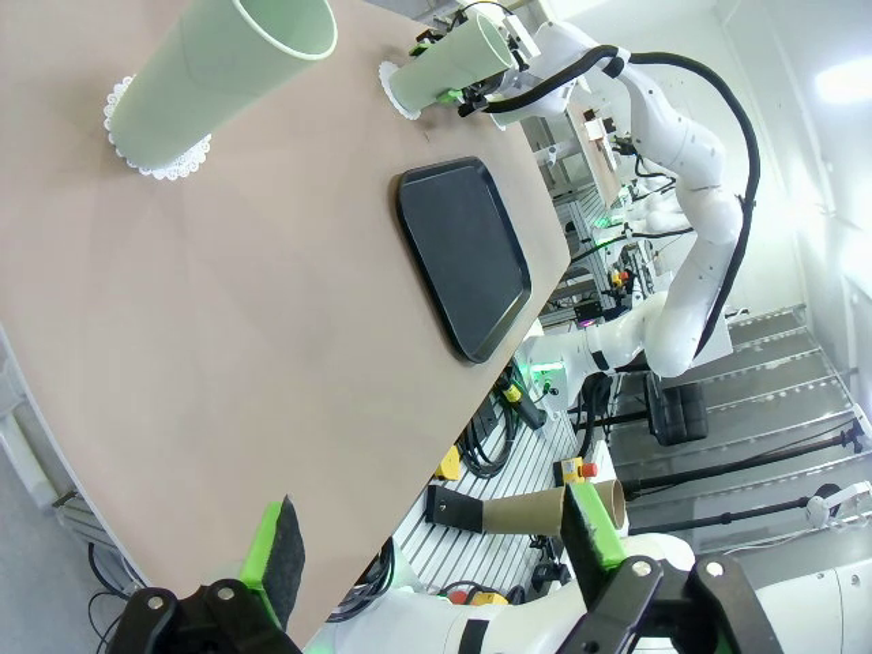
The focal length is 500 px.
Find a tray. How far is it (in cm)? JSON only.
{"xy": [463, 251], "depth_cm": 69.5}
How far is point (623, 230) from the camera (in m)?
2.67
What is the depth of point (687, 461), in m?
3.73
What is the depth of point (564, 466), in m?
1.18
